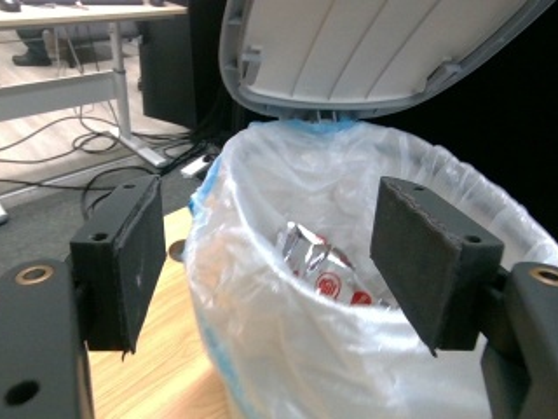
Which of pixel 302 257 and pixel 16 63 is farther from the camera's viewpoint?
pixel 16 63

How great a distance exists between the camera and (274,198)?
308 mm

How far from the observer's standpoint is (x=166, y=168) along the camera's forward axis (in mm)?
1869

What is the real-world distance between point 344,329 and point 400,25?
0.652 feet

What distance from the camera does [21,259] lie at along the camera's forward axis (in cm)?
126.0

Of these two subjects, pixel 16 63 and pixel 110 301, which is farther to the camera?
pixel 16 63

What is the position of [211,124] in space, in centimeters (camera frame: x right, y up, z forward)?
(-35.9, 44.9, 199.0)

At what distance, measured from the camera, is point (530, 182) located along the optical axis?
796 mm

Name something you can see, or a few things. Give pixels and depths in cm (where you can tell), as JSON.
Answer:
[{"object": "clear bag", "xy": [295, 332]}, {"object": "grey lid", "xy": [363, 53], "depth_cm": 27.3}]

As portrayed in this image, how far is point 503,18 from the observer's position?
0.822ft

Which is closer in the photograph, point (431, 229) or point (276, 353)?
point (431, 229)

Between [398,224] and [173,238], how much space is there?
48.1 centimetres

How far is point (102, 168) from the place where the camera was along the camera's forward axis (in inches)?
70.57

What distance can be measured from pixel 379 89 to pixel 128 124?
1960mm

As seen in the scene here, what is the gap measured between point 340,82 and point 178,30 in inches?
61.71

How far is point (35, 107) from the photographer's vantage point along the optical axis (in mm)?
1617

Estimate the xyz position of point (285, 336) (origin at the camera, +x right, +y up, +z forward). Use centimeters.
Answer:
(0.3, -6.0, 18.0)

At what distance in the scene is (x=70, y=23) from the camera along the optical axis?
1.220 metres
